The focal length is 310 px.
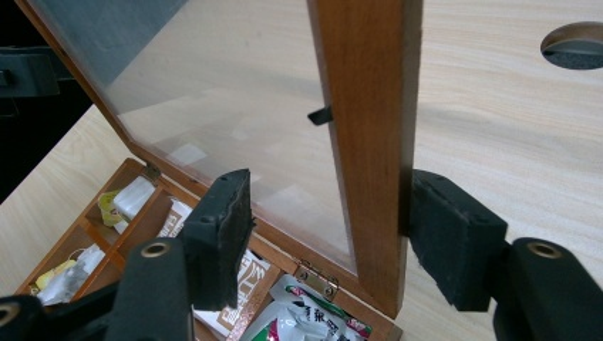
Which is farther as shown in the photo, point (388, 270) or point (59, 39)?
point (59, 39)

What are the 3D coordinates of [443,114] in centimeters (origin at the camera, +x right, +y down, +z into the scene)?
(11.1, -4.4, 24.1)

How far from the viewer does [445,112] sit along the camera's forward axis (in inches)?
9.47

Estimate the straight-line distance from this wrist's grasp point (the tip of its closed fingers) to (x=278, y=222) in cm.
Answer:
6.5

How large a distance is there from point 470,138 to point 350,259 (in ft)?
0.51

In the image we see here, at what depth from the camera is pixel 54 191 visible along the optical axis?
1.292ft

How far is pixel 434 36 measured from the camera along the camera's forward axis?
0.932 ft

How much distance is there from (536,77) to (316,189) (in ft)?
0.74

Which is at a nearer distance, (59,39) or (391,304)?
(391,304)

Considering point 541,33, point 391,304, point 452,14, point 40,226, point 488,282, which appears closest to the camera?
point 488,282

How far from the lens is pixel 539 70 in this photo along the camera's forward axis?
229 millimetres

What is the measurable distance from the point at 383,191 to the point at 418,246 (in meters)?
0.02

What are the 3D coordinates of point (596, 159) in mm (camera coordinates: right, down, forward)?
(180, -6, 187)

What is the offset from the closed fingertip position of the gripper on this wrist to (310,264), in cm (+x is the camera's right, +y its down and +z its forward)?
(-0.4, 4.5, 5.4)

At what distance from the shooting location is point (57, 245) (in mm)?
257

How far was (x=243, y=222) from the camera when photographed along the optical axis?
0.291ft

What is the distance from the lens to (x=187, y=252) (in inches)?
2.80

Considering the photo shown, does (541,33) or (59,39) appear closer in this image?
(59,39)

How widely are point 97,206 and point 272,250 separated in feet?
0.60

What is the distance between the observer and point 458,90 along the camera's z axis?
0.25 metres

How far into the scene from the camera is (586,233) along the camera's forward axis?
171 mm

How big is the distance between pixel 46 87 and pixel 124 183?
10.9cm

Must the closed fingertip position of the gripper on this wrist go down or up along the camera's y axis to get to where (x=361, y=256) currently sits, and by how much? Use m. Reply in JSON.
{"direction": "down", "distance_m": 0.022}

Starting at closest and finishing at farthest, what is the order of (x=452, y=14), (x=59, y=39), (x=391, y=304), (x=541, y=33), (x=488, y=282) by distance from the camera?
1. (x=488, y=282)
2. (x=391, y=304)
3. (x=59, y=39)
4. (x=541, y=33)
5. (x=452, y=14)

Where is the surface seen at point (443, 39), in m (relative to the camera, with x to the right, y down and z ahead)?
(0.129, -0.119, 0.279)

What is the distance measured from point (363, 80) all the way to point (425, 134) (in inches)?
7.42

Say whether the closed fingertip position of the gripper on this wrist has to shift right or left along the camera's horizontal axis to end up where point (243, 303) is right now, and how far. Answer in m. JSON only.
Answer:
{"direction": "left", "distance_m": 0.043}
